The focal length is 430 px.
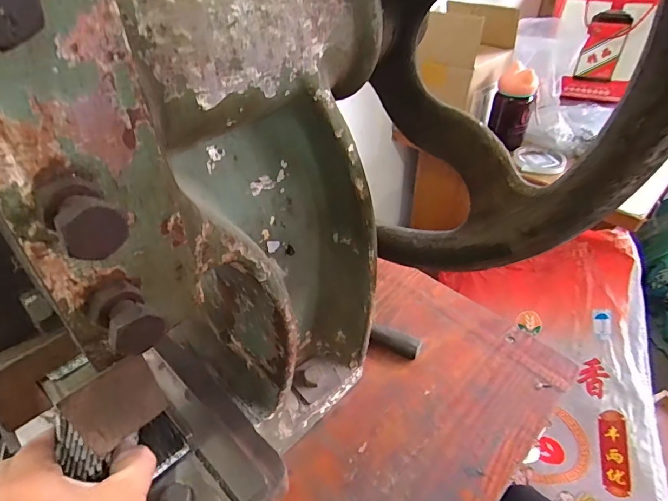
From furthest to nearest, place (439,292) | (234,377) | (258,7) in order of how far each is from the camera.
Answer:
1. (439,292)
2. (234,377)
3. (258,7)

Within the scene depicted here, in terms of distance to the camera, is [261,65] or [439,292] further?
[439,292]

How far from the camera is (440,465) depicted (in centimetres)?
37.0

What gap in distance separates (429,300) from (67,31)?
462 millimetres

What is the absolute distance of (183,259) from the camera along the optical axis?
0.17 meters

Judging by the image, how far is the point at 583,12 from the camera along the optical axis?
865 millimetres

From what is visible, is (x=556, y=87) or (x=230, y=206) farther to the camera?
(x=556, y=87)

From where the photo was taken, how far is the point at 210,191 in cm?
26.7

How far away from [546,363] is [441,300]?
13.0cm

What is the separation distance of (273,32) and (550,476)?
854 millimetres

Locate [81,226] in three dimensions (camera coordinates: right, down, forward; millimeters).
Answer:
(-68, -6, 114)

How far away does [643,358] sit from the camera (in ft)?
2.26

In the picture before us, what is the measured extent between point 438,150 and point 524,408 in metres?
0.27

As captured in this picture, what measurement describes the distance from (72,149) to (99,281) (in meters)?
0.05

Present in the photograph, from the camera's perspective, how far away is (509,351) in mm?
463

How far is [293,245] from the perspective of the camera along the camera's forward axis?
13.90 inches

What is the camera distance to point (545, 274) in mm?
712

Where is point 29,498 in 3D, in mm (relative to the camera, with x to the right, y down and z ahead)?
(-145, 118, 203)

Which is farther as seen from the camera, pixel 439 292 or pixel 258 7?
pixel 439 292

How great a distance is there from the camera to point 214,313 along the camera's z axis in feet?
1.18

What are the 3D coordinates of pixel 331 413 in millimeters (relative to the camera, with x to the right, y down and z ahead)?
(-2, 157, 409)

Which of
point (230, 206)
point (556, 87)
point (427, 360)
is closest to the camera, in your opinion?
point (230, 206)

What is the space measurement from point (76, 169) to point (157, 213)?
32mm
